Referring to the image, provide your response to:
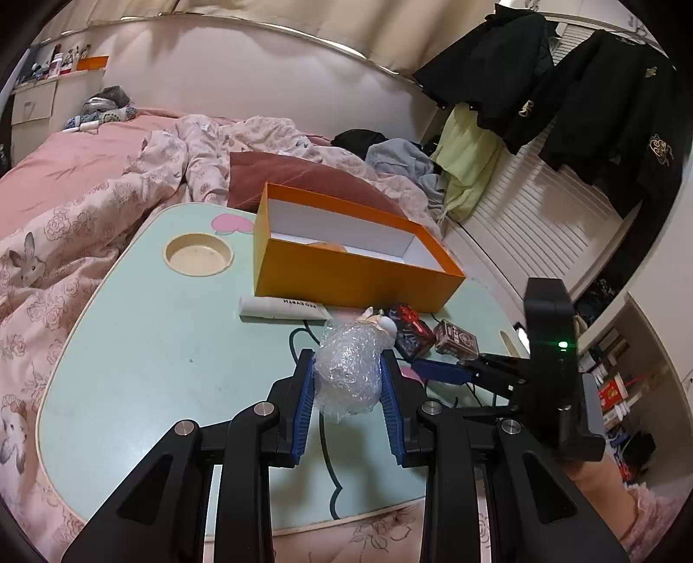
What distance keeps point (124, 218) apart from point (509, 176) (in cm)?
115.9

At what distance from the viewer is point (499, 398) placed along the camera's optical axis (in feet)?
0.854

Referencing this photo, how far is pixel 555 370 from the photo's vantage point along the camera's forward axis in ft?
0.331

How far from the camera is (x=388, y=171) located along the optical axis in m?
1.135

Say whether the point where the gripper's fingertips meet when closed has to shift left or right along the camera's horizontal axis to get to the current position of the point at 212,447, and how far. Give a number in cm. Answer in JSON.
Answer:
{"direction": "left", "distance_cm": 3.8}

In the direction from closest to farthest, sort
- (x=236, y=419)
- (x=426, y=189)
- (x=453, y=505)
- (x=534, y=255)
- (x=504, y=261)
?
(x=453, y=505) < (x=236, y=419) < (x=534, y=255) < (x=504, y=261) < (x=426, y=189)

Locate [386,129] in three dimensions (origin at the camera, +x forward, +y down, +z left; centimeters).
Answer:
(124.5, -87.2, -22.3)

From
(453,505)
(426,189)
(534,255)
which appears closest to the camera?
(453,505)

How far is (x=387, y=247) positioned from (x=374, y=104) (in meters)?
1.164

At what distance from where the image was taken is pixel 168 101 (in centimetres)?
83.3

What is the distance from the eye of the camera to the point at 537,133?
0.591 m

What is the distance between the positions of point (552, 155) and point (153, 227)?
101.0 centimetres

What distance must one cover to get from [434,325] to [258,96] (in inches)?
50.84

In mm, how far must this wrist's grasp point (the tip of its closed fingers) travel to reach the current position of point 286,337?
101

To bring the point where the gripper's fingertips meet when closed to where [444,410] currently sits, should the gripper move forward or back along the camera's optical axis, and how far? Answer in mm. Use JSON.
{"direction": "back", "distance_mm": 57}

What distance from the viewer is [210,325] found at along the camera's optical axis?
0.195 metres

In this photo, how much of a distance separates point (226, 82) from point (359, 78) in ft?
2.131

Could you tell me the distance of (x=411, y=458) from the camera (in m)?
0.063

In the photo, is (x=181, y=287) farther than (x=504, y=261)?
No

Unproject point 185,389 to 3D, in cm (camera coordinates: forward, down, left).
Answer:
(14.7, 6.6, 10.7)

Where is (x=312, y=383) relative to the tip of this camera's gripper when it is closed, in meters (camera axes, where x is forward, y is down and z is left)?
(-0.028, 0.003, 0.013)

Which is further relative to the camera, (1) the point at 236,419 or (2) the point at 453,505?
(1) the point at 236,419

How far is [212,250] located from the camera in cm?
26.8

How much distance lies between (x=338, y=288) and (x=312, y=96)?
124.2 centimetres

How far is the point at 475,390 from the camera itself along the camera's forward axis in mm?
255

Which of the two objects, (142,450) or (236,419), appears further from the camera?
(142,450)

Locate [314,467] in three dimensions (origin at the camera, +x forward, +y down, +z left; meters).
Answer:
(0.143, 0.113, 0.020)
